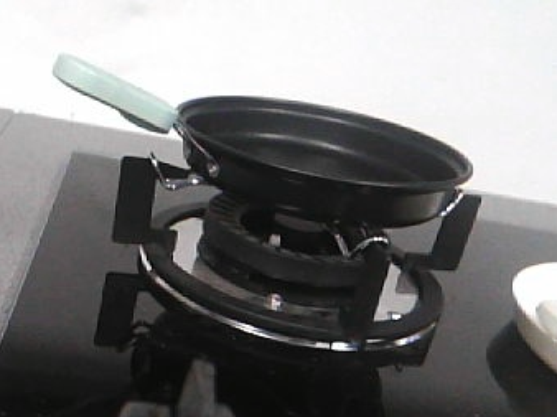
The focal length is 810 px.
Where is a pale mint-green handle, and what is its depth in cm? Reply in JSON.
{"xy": [114, 93], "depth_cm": 36.2}
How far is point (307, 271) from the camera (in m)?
0.422
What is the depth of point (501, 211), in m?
0.705
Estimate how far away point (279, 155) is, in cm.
50.8
